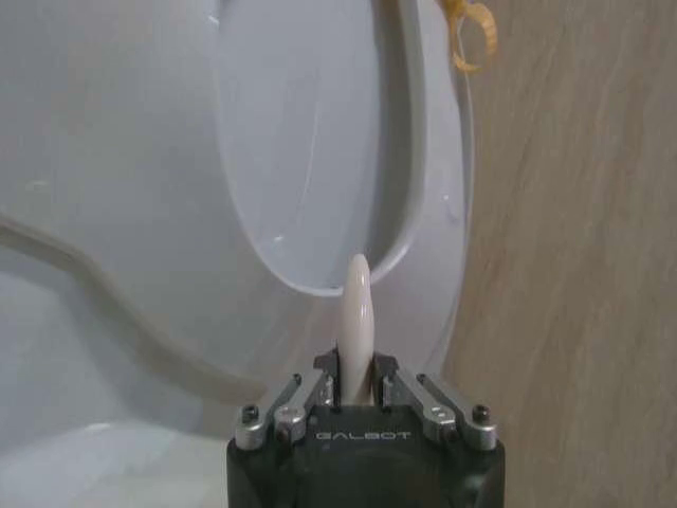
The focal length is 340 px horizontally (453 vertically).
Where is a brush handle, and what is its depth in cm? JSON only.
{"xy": [358, 328], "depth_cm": 17.9}
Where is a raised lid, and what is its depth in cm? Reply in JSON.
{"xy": [115, 159], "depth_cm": 16.3}
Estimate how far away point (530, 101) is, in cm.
69.4
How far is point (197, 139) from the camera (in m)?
0.179
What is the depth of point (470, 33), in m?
0.394
